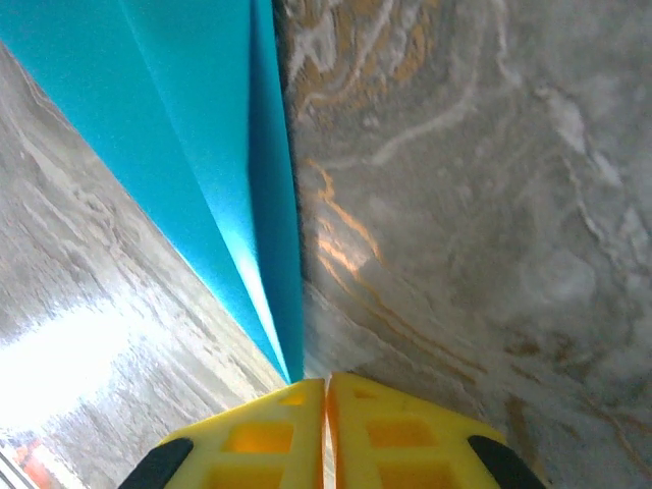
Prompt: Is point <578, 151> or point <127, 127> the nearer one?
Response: point <578, 151>

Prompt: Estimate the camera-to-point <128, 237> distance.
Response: 4.5 inches

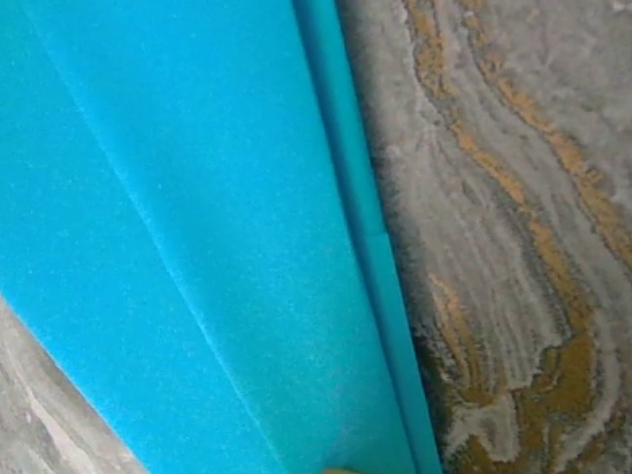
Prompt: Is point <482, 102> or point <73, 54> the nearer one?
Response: point <482, 102>

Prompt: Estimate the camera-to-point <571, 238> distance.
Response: 2.6 inches

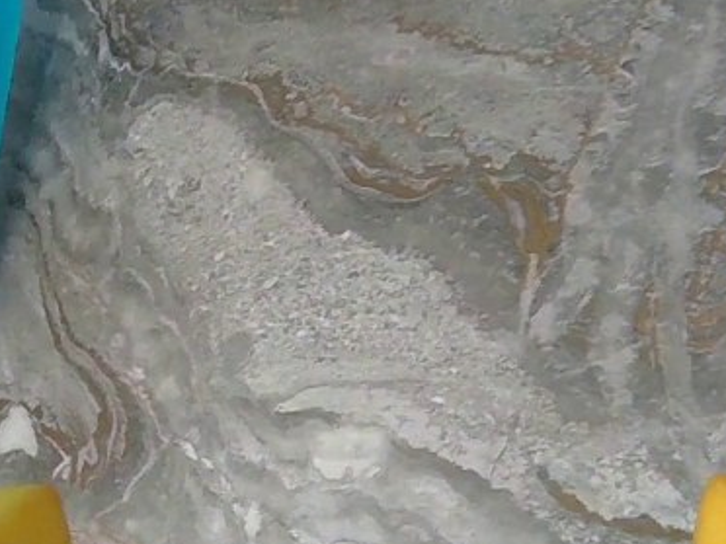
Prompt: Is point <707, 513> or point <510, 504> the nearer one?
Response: point <707, 513>

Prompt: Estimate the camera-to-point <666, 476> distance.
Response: 7.3 inches

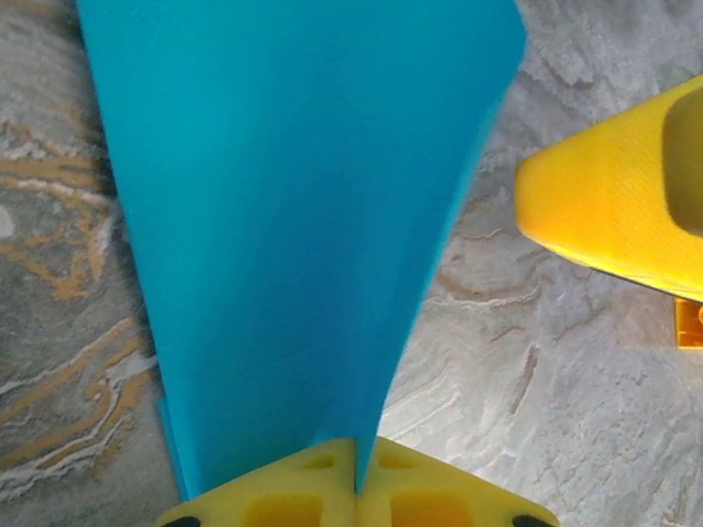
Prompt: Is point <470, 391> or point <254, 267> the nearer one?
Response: point <254, 267>

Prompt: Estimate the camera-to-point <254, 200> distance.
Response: 3.5 inches

